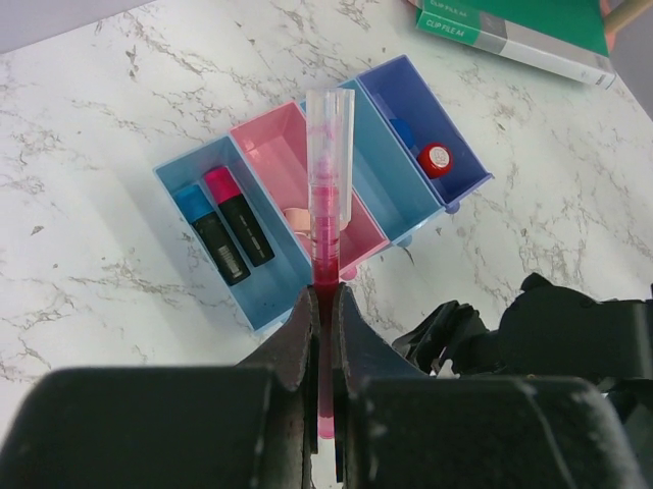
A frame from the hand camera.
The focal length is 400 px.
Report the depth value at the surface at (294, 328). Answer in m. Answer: 0.102 metres
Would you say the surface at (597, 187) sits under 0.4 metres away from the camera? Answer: no
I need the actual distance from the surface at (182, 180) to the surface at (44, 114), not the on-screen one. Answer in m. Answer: 0.151 metres
